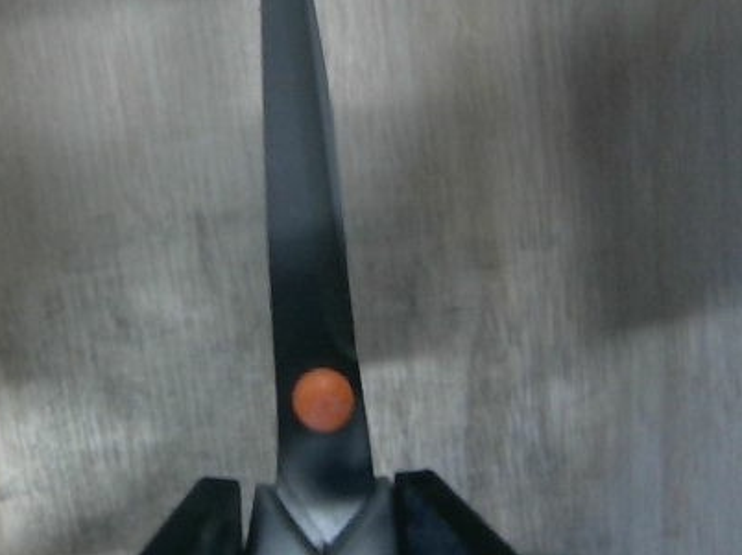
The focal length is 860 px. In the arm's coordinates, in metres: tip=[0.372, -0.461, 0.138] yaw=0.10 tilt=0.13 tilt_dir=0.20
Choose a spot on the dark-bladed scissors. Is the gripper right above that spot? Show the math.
Dark-bladed scissors: at (301, 238)
Going straight down, the gripper lands at: (313, 514)
Error right in the picture ≈ -0.005 m
Error up in the picture ≈ 0.055 m
Picture right, in the arm's axes = (cos(yaw), sin(yaw)) = (cos(0.10), sin(0.10)) = (0.995, 0.100)
Picture up, in the arm's axes = (-sin(yaw), cos(yaw)) = (-0.100, 0.995)
Move = error right × picture right + error up × picture up = -0.005 × (0.995, 0.100) + 0.055 × (-0.100, 0.995) = (-0.010, 0.054) m
Goal = tip + move = (0.372, -0.461) + (-0.010, 0.054) = (0.362, -0.407) m
Length of the move = √((-0.010)² + 0.054²) = 0.055 m
Lined up (within 0.02 m)? 0.055 ≥ 0.02, so no
